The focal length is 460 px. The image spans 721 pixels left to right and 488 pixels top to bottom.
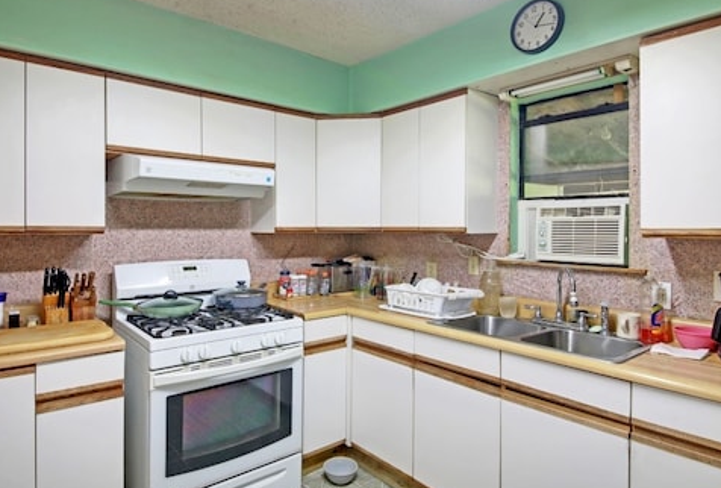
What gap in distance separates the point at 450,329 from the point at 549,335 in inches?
19.6

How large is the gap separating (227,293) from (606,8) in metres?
2.34

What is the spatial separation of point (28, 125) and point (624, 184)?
9.36ft

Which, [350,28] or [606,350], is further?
[350,28]

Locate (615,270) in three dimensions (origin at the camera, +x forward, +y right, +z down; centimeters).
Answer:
(236, 122, 13)

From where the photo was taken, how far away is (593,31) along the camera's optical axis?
2.15 m

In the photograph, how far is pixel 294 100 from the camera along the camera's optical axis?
3044mm

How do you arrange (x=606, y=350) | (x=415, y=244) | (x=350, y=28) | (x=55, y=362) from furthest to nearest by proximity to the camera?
(x=415, y=244), (x=350, y=28), (x=606, y=350), (x=55, y=362)

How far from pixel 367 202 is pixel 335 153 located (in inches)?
15.2

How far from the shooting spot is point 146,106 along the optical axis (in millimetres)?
2307

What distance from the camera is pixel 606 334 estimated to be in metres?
2.25

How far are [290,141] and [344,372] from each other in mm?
1456

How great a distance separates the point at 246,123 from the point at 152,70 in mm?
582

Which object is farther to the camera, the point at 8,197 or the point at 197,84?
the point at 197,84

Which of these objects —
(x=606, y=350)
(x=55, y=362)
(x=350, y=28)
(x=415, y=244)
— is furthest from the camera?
(x=415, y=244)

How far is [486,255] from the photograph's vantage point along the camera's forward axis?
2879 millimetres

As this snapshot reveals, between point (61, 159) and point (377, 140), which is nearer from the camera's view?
point (61, 159)

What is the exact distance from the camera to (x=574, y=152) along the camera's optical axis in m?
2.63

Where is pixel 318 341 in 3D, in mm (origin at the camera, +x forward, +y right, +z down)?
(2603, -241, 545)

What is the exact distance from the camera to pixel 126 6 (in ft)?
7.49

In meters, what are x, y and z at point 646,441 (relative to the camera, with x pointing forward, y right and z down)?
(1.66, 0.95, 0.66)

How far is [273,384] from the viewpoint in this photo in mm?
2348

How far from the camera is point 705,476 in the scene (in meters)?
1.55
